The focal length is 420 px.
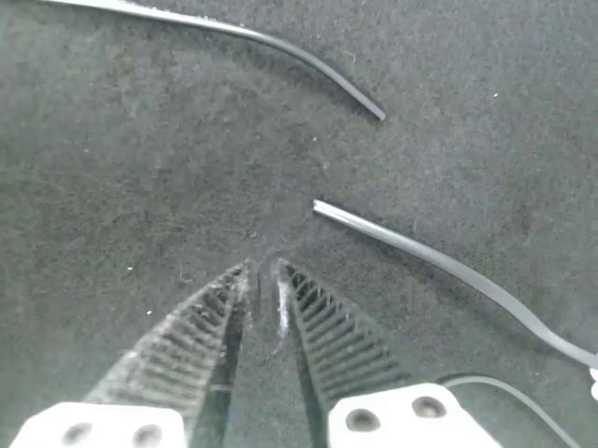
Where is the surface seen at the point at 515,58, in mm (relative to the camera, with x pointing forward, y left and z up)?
(143, -70, 56)

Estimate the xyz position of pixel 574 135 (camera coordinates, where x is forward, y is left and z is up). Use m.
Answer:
(0.148, -0.093, 0.031)

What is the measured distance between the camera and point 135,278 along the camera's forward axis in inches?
5.58

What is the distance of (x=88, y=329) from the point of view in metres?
0.143

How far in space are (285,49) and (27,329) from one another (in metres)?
0.126

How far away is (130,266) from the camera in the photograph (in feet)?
0.463

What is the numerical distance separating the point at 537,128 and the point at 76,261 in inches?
6.40

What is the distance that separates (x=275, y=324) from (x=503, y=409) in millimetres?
93

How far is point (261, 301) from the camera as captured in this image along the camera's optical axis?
14.5 centimetres

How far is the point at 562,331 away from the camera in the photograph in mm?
158

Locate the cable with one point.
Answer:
[449, 265]

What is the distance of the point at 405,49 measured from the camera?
13.9 centimetres

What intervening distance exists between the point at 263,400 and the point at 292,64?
11.6 cm

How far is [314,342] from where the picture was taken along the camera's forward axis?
9.9 cm

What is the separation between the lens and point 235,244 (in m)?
0.142
